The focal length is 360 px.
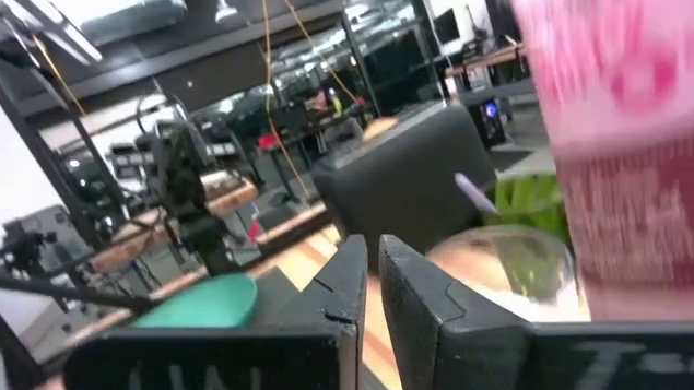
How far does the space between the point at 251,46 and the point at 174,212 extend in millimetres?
4375

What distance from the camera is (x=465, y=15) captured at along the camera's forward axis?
12.701 feet

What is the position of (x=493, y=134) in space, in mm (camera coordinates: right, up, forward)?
(1420, 584, 3459)

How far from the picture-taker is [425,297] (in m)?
0.069

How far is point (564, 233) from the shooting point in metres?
0.335

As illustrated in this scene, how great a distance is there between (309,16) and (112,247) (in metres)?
3.888

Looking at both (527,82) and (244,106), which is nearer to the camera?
(527,82)

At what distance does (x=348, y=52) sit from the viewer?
459.7cm

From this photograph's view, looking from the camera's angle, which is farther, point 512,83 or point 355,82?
point 355,82

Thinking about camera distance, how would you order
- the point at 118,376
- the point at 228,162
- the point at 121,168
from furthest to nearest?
the point at 228,162
the point at 121,168
the point at 118,376

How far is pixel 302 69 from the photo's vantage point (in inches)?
179.40

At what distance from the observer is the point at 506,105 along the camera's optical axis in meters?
3.642

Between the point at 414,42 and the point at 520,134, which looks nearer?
the point at 520,134

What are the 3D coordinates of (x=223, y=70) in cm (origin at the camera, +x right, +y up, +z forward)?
(-154.1, 155.3, 440.4)

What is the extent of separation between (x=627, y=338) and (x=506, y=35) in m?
4.248

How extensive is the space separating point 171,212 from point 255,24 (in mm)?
4445

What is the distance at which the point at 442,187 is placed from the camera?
0.515 metres

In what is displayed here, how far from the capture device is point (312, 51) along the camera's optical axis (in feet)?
14.961

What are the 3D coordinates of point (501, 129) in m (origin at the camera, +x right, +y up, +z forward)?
(1.489, 0.635, 3.444)

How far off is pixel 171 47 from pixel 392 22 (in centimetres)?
278.3

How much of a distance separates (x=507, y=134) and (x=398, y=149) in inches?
139.00

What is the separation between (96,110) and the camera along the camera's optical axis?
417.7cm

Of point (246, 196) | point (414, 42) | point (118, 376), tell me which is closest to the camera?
point (118, 376)
